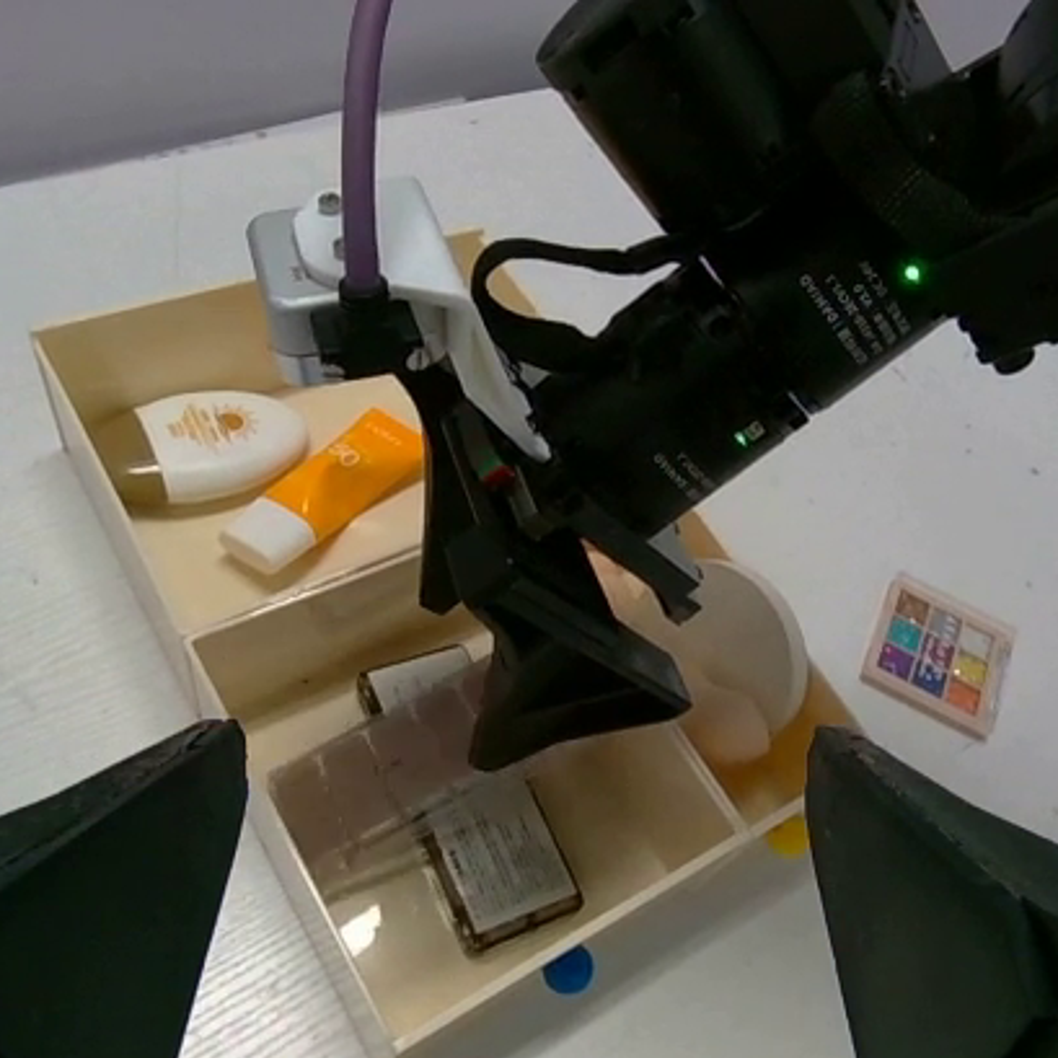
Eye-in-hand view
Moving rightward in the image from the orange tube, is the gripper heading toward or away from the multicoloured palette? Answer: toward
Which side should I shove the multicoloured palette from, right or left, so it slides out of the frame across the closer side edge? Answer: left
